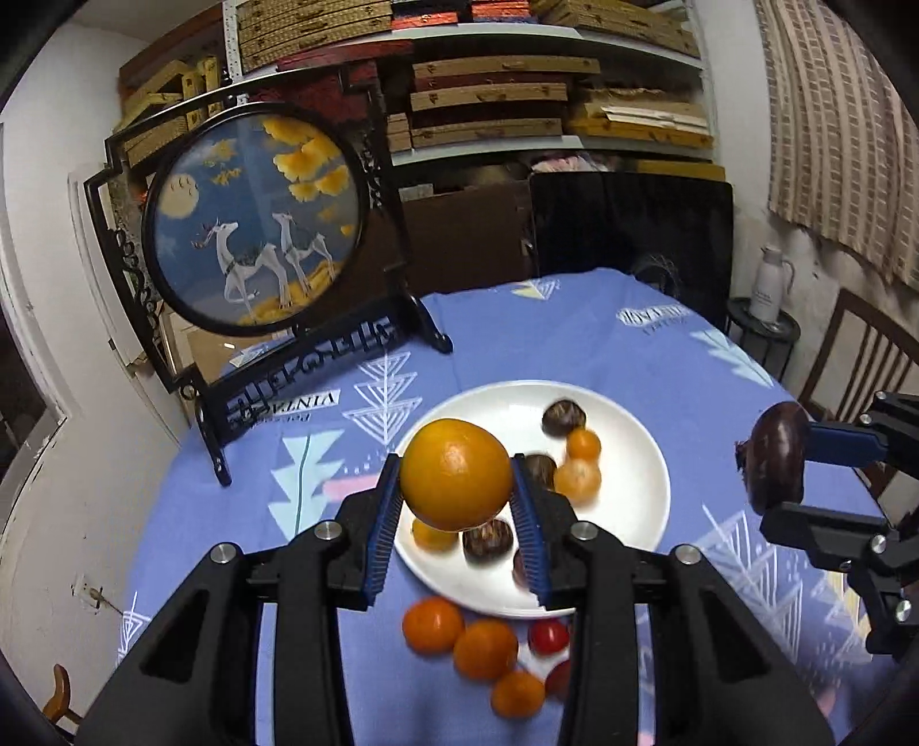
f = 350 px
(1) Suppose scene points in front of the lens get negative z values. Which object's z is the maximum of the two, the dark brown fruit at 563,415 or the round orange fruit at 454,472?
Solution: the round orange fruit
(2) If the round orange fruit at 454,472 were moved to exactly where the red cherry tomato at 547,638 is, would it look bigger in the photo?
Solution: no
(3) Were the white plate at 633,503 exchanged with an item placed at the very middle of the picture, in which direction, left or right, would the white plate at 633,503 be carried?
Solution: left
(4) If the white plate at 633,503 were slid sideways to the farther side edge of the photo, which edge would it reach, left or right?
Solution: left
